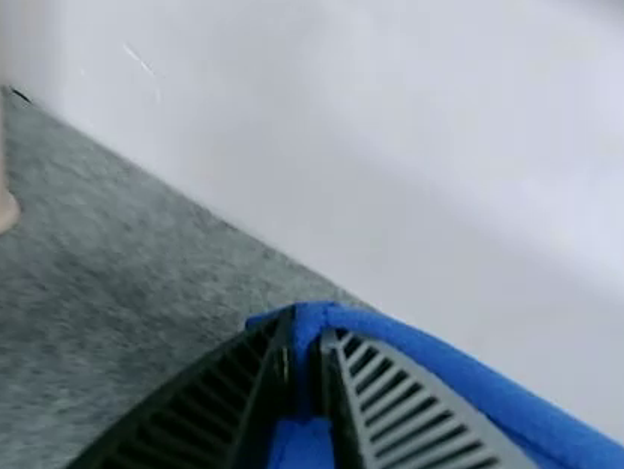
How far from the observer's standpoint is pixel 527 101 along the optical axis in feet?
0.971

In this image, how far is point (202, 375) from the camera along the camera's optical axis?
11.1 centimetres

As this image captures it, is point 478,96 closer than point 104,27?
Yes

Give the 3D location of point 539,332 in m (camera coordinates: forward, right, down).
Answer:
(0.370, 0.123, 0.053)

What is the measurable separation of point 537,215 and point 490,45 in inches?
3.37

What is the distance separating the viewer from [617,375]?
1.176 ft

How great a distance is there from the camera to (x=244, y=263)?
16.38 inches

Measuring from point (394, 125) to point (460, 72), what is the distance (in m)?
0.047

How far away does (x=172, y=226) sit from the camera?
0.420m

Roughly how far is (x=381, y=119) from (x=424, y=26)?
0.056 m

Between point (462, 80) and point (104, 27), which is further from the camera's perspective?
point (104, 27)

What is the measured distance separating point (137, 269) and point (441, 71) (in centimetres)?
20.2

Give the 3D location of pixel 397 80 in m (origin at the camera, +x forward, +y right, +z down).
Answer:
(0.325, 0.041, -0.074)

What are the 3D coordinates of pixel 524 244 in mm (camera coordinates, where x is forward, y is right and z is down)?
(339, 105, 5)

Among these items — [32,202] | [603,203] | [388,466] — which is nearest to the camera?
[388,466]

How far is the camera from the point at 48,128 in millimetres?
444

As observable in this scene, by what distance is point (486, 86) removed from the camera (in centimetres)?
30.2

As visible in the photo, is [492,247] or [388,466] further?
[492,247]

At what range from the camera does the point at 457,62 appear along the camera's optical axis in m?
0.303

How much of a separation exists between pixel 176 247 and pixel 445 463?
33.8 cm

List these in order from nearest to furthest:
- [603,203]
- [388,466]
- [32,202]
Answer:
[388,466], [603,203], [32,202]

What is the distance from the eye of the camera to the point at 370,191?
374 millimetres

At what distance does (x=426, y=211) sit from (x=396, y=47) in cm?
9.0
